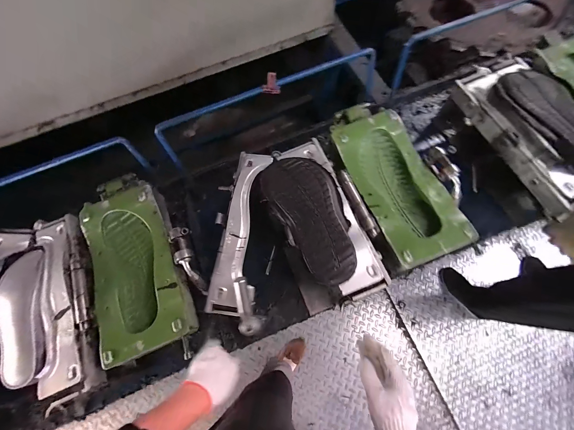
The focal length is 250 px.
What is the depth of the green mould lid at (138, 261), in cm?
55.8
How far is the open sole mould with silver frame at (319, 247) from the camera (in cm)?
52.7
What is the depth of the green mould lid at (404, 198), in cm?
57.3
